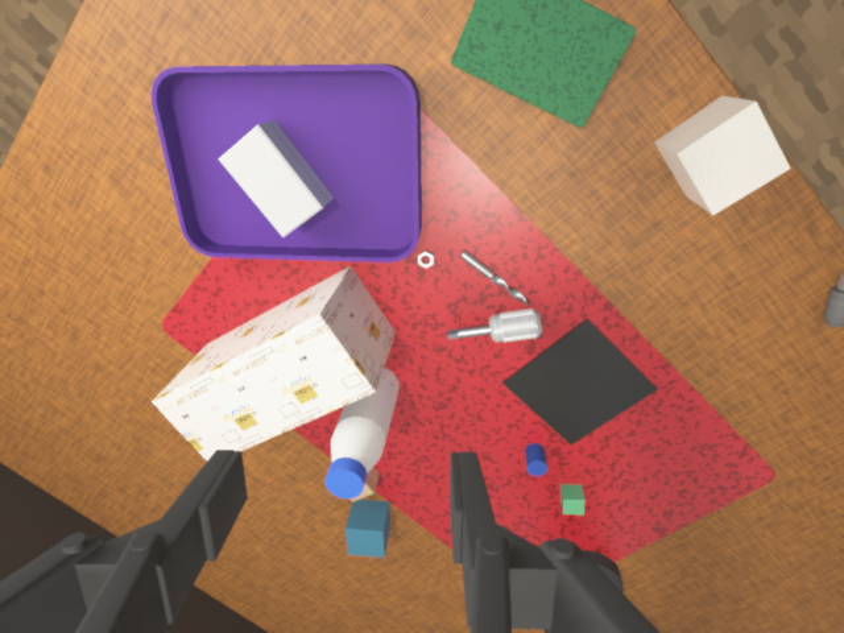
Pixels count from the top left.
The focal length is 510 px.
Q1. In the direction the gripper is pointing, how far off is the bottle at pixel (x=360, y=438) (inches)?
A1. 8.9 inches.

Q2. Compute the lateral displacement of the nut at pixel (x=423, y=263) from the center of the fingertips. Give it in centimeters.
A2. Roughly 1.9 centimeters right.

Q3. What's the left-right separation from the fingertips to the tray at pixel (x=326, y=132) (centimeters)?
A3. 5.7 centimeters left to line up with the tray at pixel (x=326, y=132).

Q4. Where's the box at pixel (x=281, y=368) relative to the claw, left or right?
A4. Left, no doubt.

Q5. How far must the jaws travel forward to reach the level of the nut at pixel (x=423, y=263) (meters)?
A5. Estimated 0.302 meters.

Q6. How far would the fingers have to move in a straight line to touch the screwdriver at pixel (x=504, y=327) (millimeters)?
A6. The screwdriver at pixel (x=504, y=327) is 301 millimeters away.

